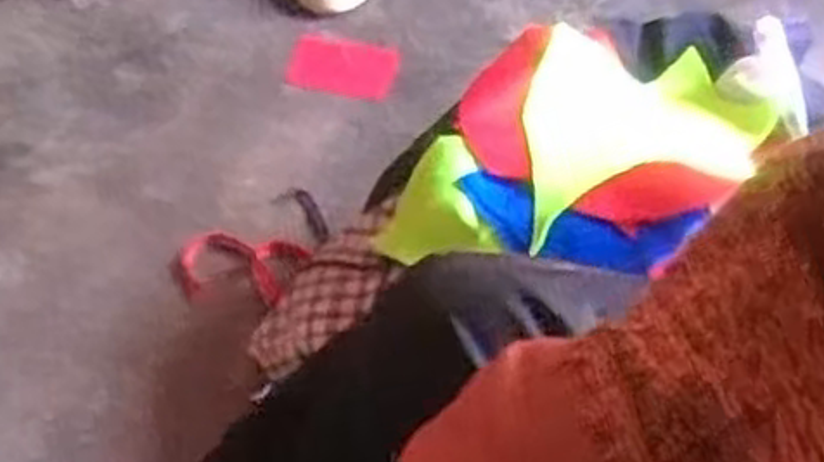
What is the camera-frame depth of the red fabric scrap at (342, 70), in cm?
113.1
